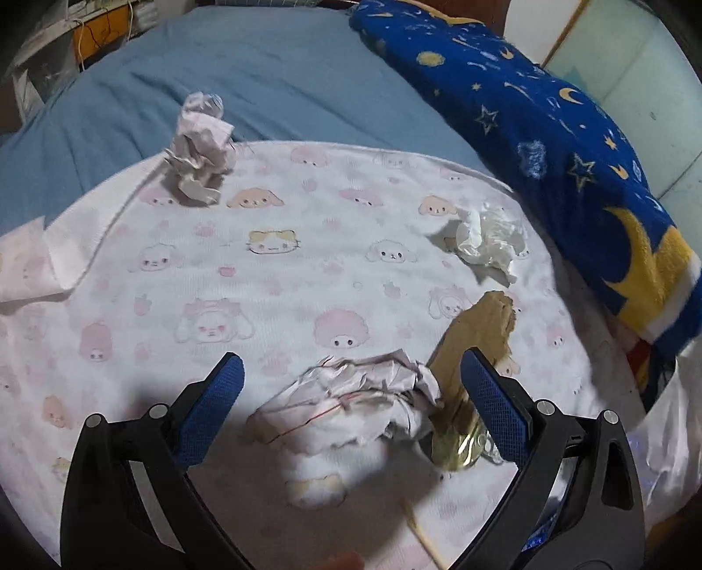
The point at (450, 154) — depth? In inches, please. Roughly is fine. 10in
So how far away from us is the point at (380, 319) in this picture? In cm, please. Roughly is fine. 14cm
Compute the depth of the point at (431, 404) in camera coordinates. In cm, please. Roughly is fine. 11cm
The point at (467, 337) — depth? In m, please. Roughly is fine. 0.14m
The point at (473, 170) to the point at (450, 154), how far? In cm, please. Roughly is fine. 3cm
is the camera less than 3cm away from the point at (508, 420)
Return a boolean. false
